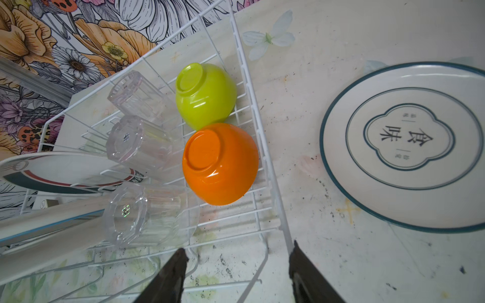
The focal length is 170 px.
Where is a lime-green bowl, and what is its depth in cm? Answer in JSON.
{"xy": [206, 94], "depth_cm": 25.5}
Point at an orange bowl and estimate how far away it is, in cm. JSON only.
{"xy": [220, 163], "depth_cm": 20.6}
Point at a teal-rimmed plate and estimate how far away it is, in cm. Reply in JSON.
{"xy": [404, 146], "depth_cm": 19.3}
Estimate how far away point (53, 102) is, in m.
0.652
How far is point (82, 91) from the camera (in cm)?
62.7
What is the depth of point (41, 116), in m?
0.619
